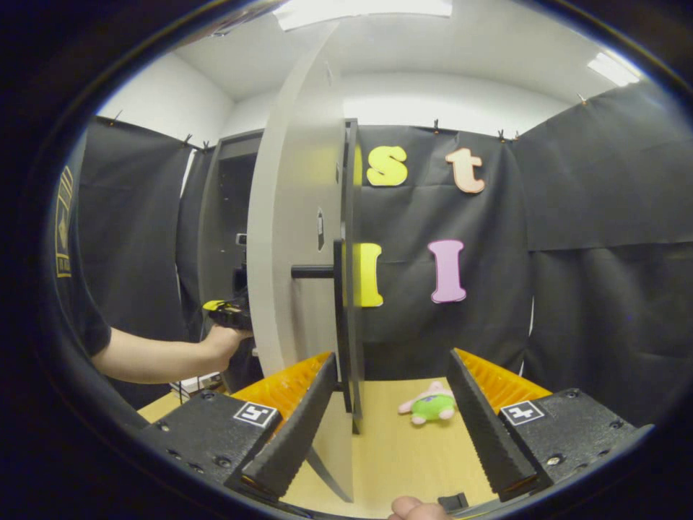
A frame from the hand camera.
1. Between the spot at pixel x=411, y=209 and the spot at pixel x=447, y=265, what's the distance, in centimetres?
Approx. 31.8 cm
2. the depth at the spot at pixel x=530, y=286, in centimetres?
Approx. 82.7 cm
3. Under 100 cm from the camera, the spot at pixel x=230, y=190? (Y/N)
Y
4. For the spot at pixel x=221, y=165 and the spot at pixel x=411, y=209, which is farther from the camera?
The spot at pixel x=411, y=209
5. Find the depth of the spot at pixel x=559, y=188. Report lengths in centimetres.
Approx. 59.1 cm
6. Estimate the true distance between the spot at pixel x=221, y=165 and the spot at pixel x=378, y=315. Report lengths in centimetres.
Approx. 84.7 cm
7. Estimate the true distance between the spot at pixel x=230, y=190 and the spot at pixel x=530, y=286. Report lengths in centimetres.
Approx. 124.7 cm
